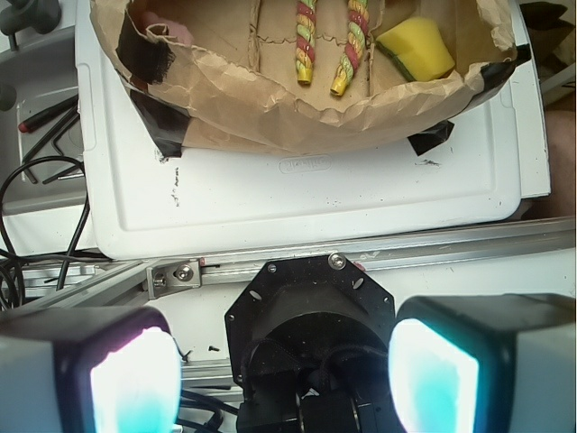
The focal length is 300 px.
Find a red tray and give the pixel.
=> not in frame
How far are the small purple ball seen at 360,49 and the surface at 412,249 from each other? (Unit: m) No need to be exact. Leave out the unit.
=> not in frame
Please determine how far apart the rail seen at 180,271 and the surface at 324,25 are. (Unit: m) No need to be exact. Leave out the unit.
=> 0.27
